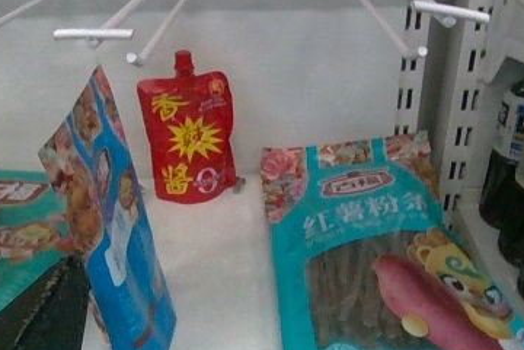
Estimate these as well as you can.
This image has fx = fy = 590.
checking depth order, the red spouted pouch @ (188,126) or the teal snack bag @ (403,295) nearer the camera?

the teal snack bag

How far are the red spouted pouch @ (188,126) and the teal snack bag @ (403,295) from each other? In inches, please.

11.5 in

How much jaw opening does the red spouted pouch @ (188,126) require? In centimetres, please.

9.5 cm

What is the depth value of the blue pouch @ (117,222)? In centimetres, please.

42.7 cm

